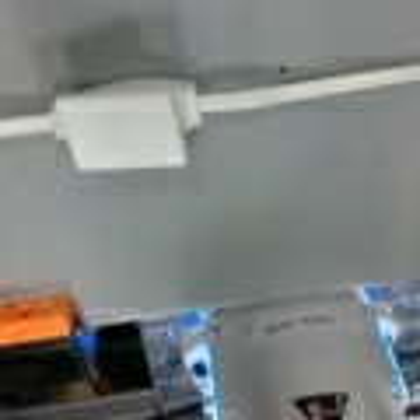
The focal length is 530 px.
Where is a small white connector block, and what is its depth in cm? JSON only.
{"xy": [134, 124], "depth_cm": 19.7}
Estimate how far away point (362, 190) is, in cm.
25.6
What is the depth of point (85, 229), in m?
0.25
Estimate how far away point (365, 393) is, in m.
0.38
